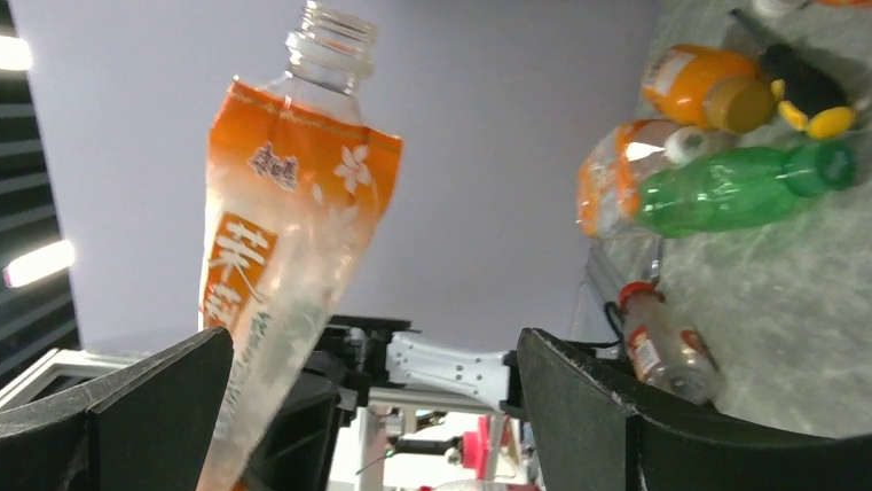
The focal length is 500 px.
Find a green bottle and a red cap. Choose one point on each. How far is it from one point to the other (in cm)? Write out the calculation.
Green bottle: at (745, 186), depth ≈ 33.4 cm
Red cap: at (424, 488), depth ≈ 79.2 cm
Gap across the image ≈ 44.5 cm
Depth gap = 79.2 - 33.4 = 45.8 cm
Total distance = sqrt(gap across the image^2 + depth gap^2) = sqrt(44.5^2 + 45.8^2) = 63.9 cm
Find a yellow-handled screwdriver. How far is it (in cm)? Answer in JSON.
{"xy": [816, 109], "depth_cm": 29.3}
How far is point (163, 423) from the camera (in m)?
0.10
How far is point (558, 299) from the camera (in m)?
0.78
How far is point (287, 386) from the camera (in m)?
0.18
